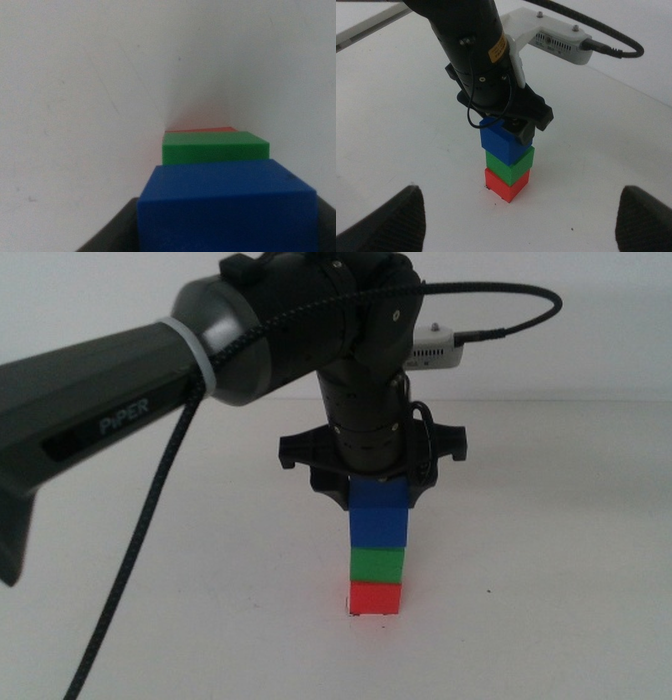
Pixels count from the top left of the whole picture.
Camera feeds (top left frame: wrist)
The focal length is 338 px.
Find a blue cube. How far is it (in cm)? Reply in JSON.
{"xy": [226, 218], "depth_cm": 10.5}
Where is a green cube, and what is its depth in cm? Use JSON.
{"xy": [213, 147], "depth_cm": 17.7}
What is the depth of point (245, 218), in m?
0.11
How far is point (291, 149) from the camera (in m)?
0.26
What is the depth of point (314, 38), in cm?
25.2
